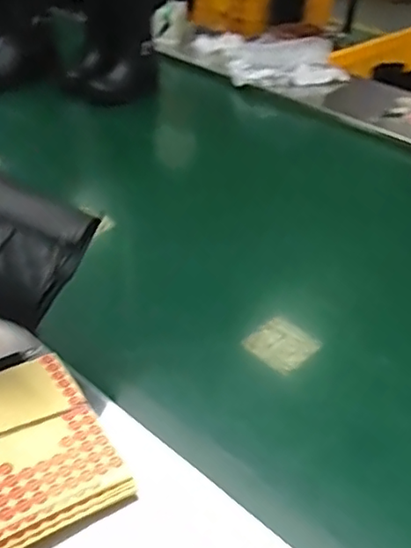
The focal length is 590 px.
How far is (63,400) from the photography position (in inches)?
22.23

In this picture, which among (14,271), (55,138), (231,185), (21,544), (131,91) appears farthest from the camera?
(231,185)

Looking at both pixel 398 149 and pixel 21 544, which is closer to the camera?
pixel 21 544

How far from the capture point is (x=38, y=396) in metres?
0.566

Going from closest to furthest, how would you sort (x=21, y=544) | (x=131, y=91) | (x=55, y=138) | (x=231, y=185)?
(x=21, y=544) < (x=55, y=138) < (x=131, y=91) < (x=231, y=185)

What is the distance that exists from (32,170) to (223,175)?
0.564 metres

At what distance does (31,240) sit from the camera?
0.590 m

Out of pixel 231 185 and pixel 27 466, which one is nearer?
pixel 27 466

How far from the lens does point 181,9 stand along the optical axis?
1721 mm

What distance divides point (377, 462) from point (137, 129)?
3.440 ft

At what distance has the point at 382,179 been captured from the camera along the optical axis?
1449 millimetres

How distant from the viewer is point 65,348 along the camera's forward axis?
0.593 metres

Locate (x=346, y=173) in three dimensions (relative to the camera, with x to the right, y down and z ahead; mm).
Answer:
(356, -248, 1512)

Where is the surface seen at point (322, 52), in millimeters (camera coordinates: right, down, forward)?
(290, -539, 1515)

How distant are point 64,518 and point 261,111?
4.169 feet

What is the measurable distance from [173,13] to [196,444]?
4.651ft

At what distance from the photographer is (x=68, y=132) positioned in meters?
1.276

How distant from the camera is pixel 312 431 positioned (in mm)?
649

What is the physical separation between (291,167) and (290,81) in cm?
22.6

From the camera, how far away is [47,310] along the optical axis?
0.605 meters

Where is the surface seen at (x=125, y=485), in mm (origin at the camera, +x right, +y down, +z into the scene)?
(-70, 186, 502)

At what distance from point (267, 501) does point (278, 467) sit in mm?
40
